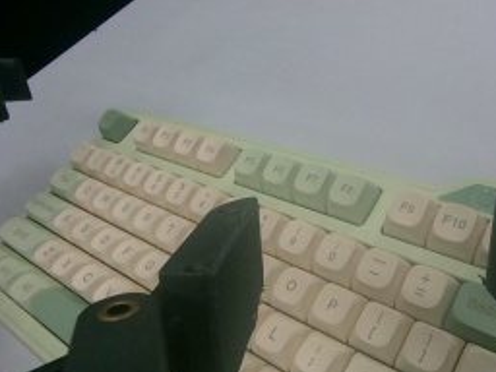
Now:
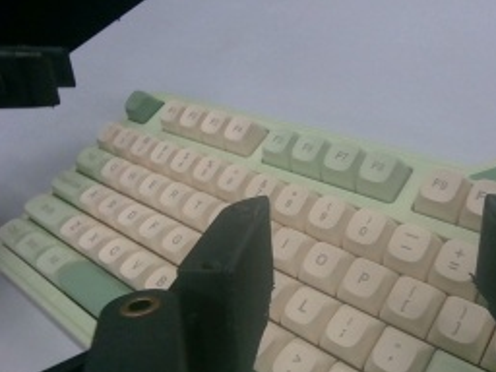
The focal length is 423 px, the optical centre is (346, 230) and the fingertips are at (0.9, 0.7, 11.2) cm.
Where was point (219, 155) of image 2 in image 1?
[193, 177]
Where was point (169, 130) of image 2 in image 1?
[143, 150]
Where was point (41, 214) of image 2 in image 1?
[14, 238]
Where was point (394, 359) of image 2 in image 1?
out of view
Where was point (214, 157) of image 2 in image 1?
[186, 179]
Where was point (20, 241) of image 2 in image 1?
out of view
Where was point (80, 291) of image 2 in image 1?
[54, 319]
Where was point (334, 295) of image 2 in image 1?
[304, 321]
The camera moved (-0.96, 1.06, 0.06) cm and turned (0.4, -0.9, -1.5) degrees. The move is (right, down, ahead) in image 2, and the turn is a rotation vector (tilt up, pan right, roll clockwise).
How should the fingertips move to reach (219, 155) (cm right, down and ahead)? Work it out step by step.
Same point in image 1: (193, 177)
Lens distortion: small
Without the rotation = (193, 177) rotated by (-0.4, 0.9, 1.5) degrees = (202, 176)
Shift in y = 176 − 155 = 21 px
Pixels from centre = 176 − 230 = -54 px
Depth = (focal length × move down − pixels from centre × move ahead) ÷ shift = (423 × 1.06 − (-54) × 0.06) ÷ 21 = (448.38 − (-3.24)) ÷ 21 = 451.62 ÷ 21 = 21.5 cm
Right of the camera = (x − centre x) × depth ÷ focal length = (219 − 346) × 21.5 ÷ 423 = -6.5 cm
Down from the camera = (y − centre y) × depth ÷ focal length = (155 − 230) × 21.5 ÷ 423 = -3.8 cm
From the fingertips = (right, down, depth) − fingertips = (-6.5, -3.8, 21.5) − (0.9, 0.7, 11.2) = (-7.4, -4.5, 10.3) cm
If I closed now, would that point be between the fingertips? no
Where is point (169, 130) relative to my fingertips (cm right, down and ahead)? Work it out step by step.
Same point in image 1: (143, 150)
Lens distortion: small
Without the rotation = (143, 150) rotated by (-0.4, 0.9, 1.5) degrees = (153, 148)
Shift in y = 148 − 130 = 18 px
Pixels from centre = 148 − 230 = -82 px
Depth = (focal length × move down − pixels from centre × move ahead) ÷ shift = (423 × 1.06 − (-82) × 0.06) ÷ 18 = (448.38 − (-4.92)) ÷ 18 = 453.3 ÷ 18 = 25.2 cm
Right of the camera = (x − centre x) × depth ÷ focal length = (169 − 346) × 25.2 ÷ 423 = -10.5 cm
Down from the camera = (y − centre y) × depth ÷ focal length = (130 − 230) × 25.2 ÷ 423 = -6.0 cm
From the fingertips = (right, down, depth) − fingertips = (-10.5, -6.0, 25.2) − (0.9, 0.7, 11.2) = (-11.4, -6.7, 14.0) cm
If I closed now, would that point be between the fingertips? no
